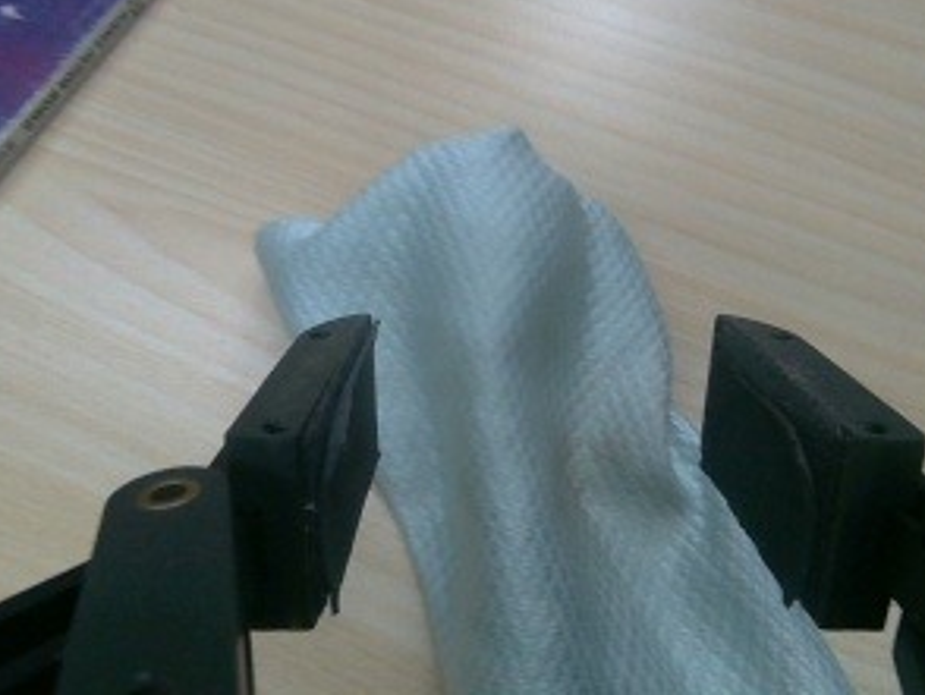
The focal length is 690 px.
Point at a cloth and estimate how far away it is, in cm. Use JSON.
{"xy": [599, 586], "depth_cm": 13.5}
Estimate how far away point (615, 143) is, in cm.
19.2
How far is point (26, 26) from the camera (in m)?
0.190
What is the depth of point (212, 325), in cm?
16.1
